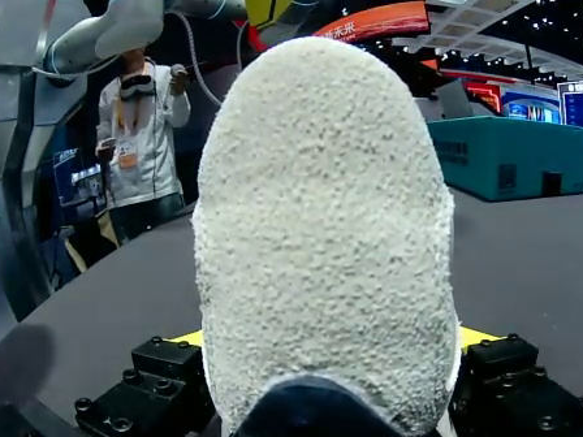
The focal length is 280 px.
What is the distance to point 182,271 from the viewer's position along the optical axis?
11.05 inches

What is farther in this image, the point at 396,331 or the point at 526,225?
the point at 526,225

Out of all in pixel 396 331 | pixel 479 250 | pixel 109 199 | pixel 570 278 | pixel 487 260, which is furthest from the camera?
pixel 109 199

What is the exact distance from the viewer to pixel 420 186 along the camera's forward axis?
0.053m

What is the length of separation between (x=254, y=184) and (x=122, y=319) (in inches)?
8.46

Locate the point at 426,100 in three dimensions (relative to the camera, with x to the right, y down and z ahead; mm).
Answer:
(1284, -1187, 2313)

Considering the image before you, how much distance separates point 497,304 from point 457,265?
0.217ft

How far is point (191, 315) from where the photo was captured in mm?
195

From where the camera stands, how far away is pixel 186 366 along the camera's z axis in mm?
72

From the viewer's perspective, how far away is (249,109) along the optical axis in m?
0.060

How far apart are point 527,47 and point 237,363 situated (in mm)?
7487

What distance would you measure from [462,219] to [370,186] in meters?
0.327

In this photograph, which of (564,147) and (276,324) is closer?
(276,324)

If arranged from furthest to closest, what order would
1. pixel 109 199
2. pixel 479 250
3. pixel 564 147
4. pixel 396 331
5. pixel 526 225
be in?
pixel 109 199 → pixel 564 147 → pixel 526 225 → pixel 479 250 → pixel 396 331

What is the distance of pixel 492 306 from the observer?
14.0cm

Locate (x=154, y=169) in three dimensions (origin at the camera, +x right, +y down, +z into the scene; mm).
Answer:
(-650, -227, 1169)

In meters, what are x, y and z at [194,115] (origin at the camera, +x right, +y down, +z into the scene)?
(-0.999, -1.025, 2.522)

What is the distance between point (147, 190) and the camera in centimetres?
116.3

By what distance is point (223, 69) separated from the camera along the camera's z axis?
2.443 m

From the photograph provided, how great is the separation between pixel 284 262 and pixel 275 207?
0.011 m

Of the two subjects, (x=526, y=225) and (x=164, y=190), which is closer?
(x=526, y=225)

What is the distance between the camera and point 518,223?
0.261 m
